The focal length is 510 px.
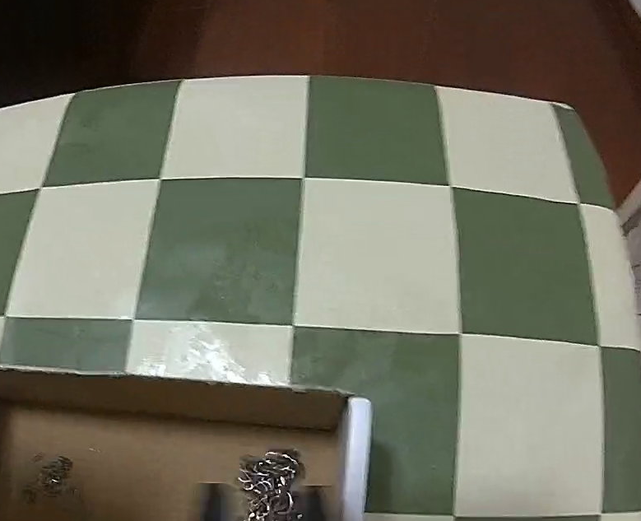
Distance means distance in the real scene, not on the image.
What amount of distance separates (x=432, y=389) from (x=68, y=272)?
0.192 m

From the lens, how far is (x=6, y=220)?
26.1cm

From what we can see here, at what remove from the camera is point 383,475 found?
20.2cm

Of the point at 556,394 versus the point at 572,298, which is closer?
the point at 556,394

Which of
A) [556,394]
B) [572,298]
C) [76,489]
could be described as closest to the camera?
[76,489]

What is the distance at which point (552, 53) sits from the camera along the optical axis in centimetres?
98.9

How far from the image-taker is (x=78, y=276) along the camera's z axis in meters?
0.243

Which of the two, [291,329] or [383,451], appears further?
[291,329]

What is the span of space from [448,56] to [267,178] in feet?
2.762

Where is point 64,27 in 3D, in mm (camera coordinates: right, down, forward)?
(-589, -608, 1043)

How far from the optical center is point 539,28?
1027mm

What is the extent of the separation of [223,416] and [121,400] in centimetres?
4.2

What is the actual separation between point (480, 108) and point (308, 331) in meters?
0.175

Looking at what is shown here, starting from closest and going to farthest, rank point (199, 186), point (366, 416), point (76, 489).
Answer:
point (366, 416), point (76, 489), point (199, 186)

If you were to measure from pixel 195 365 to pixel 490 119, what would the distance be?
0.715 feet

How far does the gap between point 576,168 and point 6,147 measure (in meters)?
0.356

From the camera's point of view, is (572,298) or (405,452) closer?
(405,452)

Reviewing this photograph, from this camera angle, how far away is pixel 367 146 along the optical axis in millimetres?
275

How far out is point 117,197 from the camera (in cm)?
26.4

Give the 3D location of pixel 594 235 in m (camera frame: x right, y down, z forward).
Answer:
(0.152, -0.021, 0.254)

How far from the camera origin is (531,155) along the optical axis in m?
0.276

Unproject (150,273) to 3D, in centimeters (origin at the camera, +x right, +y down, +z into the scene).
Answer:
(-8.4, 0.5, 24.3)

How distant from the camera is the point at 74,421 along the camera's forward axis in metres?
0.209
